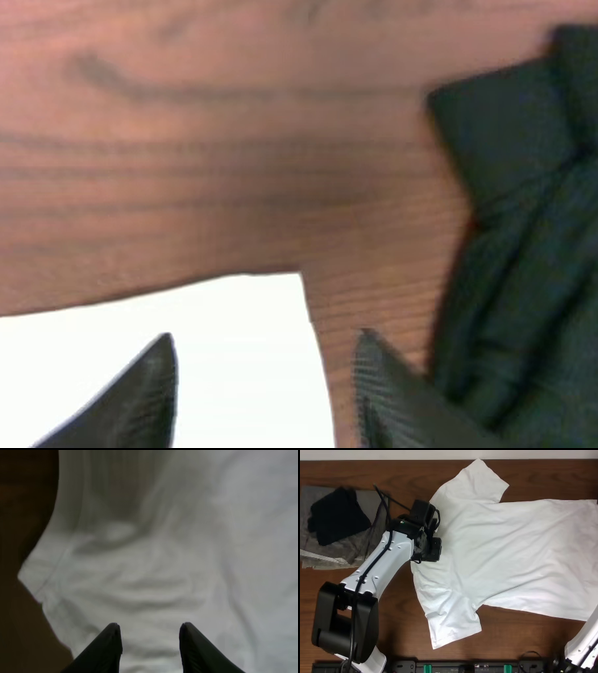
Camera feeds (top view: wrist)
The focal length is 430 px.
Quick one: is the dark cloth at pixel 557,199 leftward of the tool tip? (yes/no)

no

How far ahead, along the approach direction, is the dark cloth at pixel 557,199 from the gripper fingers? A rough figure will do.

around 11cm

